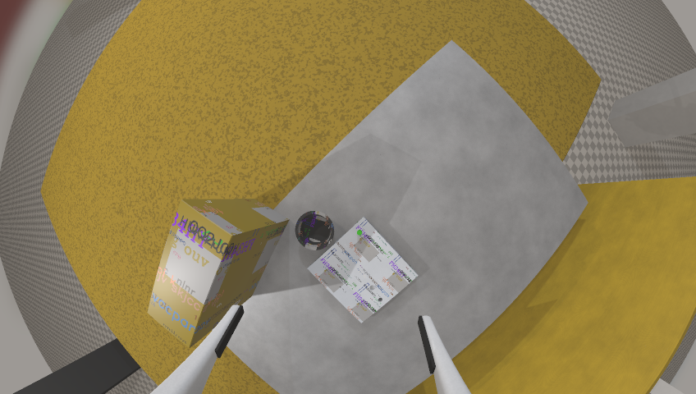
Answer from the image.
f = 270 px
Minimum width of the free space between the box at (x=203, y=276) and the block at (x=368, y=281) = 0.063m
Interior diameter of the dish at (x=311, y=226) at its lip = 0.050m
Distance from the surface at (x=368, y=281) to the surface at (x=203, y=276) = 0.241m
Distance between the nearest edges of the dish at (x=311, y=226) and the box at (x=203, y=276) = 0.017m
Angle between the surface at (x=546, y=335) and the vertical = 0°
